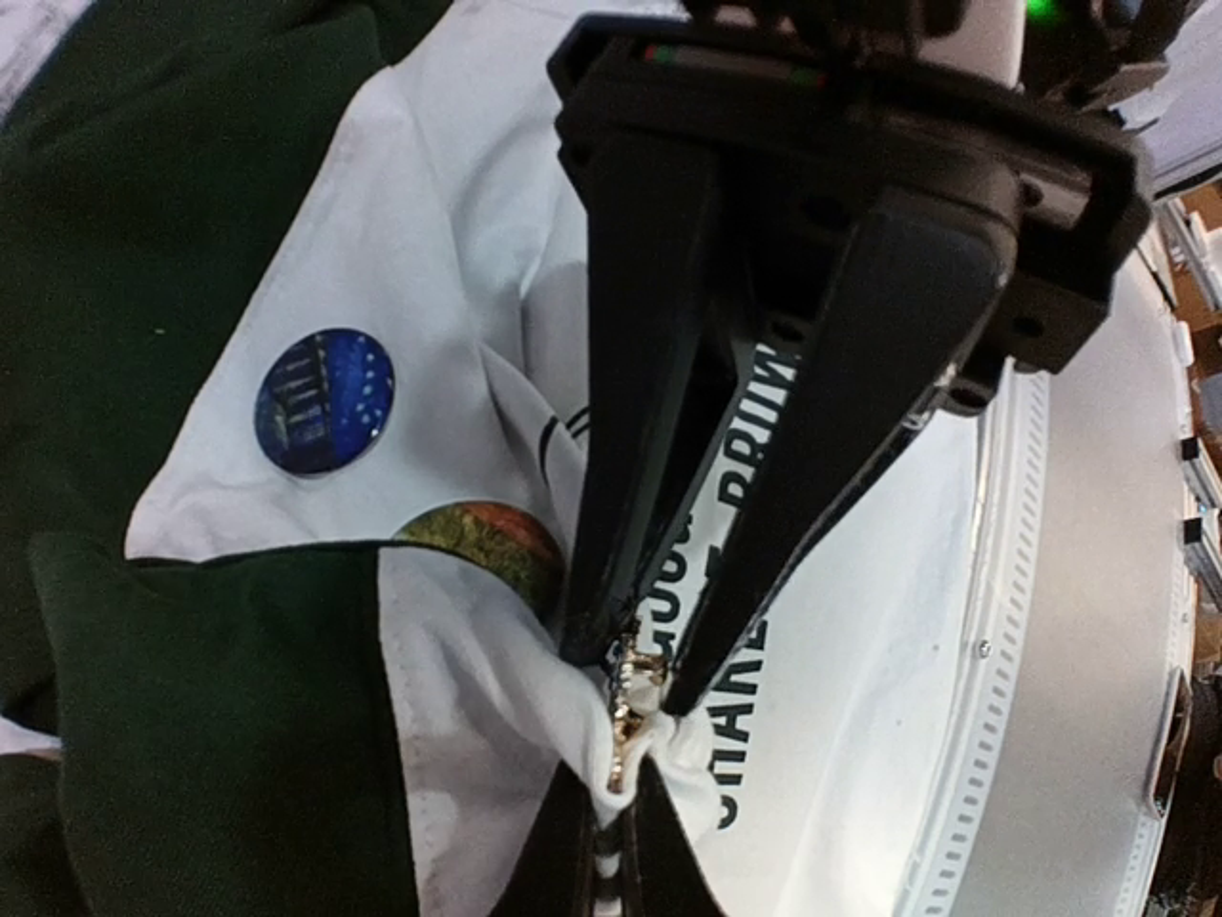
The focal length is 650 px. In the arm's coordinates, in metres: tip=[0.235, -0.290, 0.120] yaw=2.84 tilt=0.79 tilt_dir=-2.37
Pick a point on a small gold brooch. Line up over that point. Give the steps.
Small gold brooch: pixel (625, 723)
Spot straight below the gripper: (458, 697)
Error right in the picture ≈ -0.001 m
Error up in the picture ≈ 0.011 m (as if seen from straight overhead; perspective puts the point's pixel below the landing spot)
Picture right, in the arm's axes = (cos(yaw), sin(yaw)) = (cos(2.84), sin(2.84)) = (-0.955, 0.297)
Picture up, in the arm's axes = (-sin(yaw), cos(yaw)) = (-0.297, -0.955)
Move = error right × picture right + error up × picture up = -0.001 × (-0.955, 0.297) + 0.011 × (-0.297, -0.955) = (-0.002, -0.011) m
Target = tip + move = (0.235, -0.290) + (-0.002, -0.011) = (0.233, -0.301) m
Length of the move = √((-0.002)² + (-0.011)²) = 0.011 m
Lined up before moving (within 0.02 m)? 0.011 < 0.02, so yes
